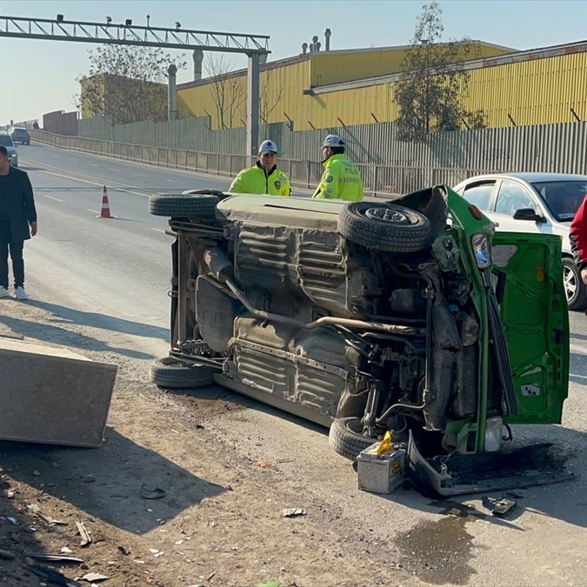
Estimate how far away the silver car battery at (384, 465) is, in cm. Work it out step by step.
Endpoints: (378, 442), (378, 494)
Real size ≈ 29.6 cm
Size in pixels = 494 - 442 = 52 px
Focal length ≈ 1000 px
Distance = focal length · real size / size in pixels = 1000 · 29.6 / 52 = 569.2 cm
